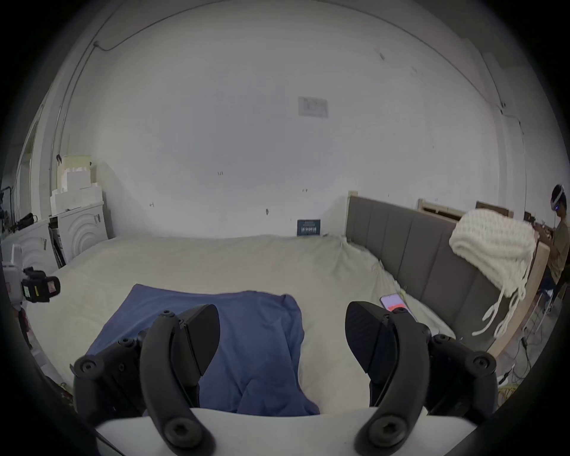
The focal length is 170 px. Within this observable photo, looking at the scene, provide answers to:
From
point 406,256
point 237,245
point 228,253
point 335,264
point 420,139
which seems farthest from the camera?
point 420,139

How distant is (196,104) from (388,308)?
5.485 ft

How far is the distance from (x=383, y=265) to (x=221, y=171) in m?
1.171

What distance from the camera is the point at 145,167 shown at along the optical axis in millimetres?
1030

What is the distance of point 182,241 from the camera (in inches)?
41.21

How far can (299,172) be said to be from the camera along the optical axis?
45.98 inches

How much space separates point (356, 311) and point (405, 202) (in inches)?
63.99

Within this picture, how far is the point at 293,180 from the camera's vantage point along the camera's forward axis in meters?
1.179

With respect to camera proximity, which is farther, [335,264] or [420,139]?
[420,139]

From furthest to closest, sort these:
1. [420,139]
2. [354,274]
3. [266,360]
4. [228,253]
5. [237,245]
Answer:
1. [420,139]
2. [237,245]
3. [228,253]
4. [354,274]
5. [266,360]

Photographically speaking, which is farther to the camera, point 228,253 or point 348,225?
point 348,225

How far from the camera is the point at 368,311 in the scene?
0.270 feet

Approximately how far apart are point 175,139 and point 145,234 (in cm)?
86.0

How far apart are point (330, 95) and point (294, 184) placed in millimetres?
791

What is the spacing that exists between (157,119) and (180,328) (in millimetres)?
1635

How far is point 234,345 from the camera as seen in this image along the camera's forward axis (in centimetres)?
35.0

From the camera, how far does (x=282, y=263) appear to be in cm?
80.0

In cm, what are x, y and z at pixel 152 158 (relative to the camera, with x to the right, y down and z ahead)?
(-108.9, -57.6, 101.8)

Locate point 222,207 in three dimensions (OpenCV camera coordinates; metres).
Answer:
(-0.463, -0.158, 1.182)

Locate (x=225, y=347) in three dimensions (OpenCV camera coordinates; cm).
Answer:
(-15.1, 30.1, 33.9)

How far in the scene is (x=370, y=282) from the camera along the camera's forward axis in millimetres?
602

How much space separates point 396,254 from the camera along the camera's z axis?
1.999 feet
